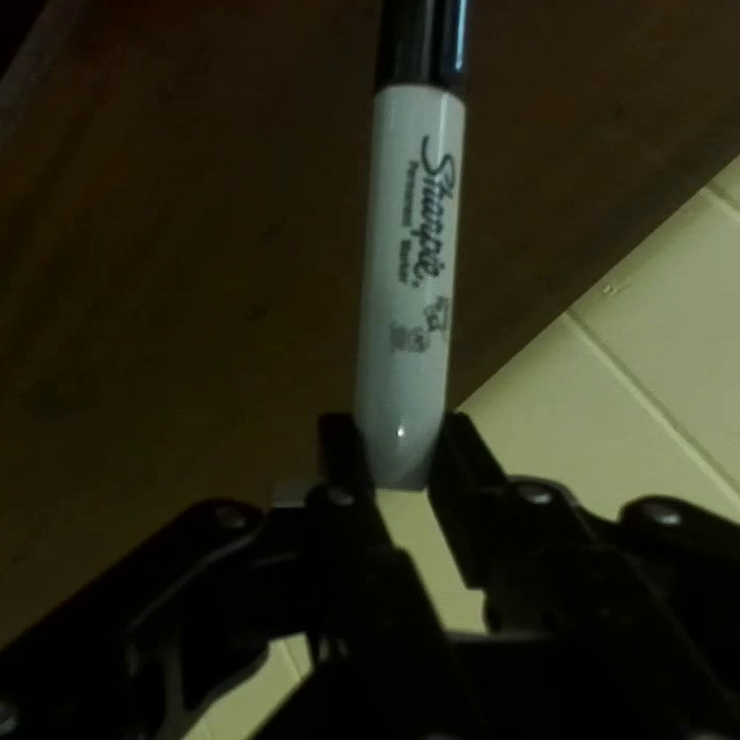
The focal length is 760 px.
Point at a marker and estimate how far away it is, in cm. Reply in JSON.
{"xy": [414, 253], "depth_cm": 15.5}
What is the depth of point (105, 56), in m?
0.180
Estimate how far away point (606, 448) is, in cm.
35.6
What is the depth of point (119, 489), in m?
0.315
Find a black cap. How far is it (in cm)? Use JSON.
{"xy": [420, 38], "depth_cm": 15.2}
